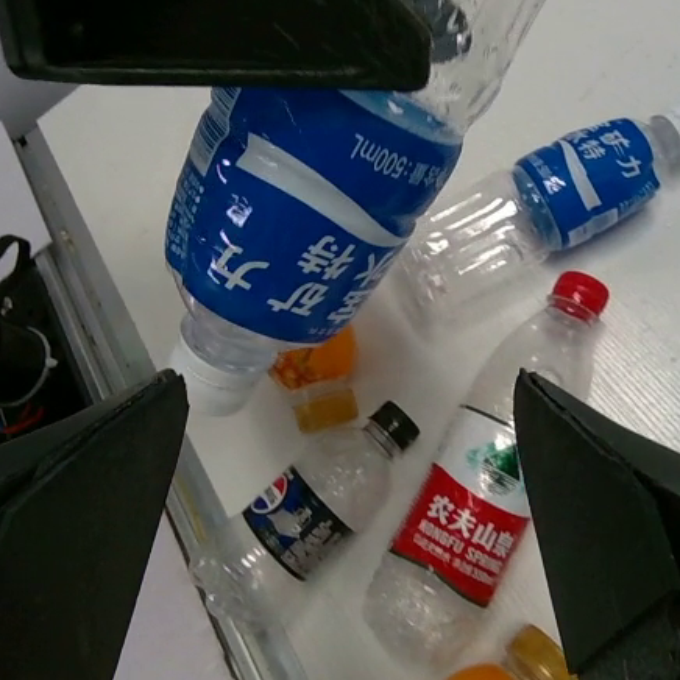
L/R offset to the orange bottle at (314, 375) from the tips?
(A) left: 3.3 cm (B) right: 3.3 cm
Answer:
A
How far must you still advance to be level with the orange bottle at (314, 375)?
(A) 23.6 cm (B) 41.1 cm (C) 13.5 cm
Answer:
C
